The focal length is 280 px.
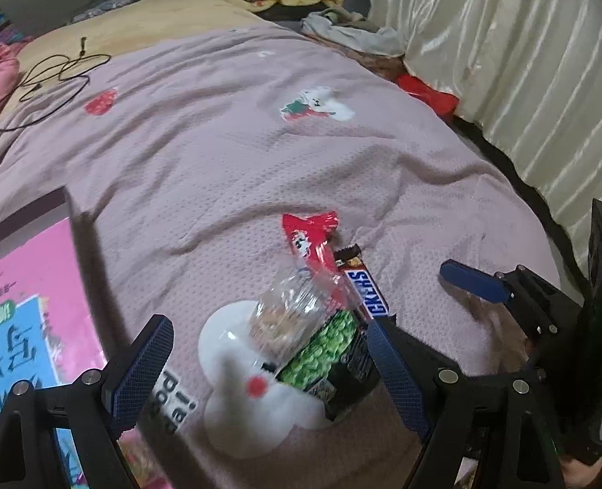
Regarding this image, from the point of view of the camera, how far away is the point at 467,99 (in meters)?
1.046

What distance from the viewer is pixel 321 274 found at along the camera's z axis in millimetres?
155

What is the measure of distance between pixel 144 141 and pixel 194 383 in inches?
9.00

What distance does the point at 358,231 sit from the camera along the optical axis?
217 millimetres

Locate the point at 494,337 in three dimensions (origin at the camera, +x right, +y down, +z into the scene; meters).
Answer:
(0.167, 0.078, 0.186)

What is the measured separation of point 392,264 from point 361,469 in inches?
5.95

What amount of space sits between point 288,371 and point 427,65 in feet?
4.784

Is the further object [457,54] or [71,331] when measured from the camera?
[457,54]

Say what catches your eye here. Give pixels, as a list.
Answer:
- tray (15,228)

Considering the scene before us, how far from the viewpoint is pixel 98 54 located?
0.404 meters

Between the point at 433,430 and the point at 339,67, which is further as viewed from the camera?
the point at 339,67

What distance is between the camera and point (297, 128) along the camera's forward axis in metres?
0.266

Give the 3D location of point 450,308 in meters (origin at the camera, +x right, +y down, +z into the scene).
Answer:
(0.120, 0.051, 0.196)

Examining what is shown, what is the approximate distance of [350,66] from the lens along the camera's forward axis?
383 millimetres

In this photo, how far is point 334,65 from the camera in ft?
1.231

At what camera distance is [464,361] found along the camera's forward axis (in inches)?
6.79

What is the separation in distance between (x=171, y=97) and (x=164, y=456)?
0.349 m
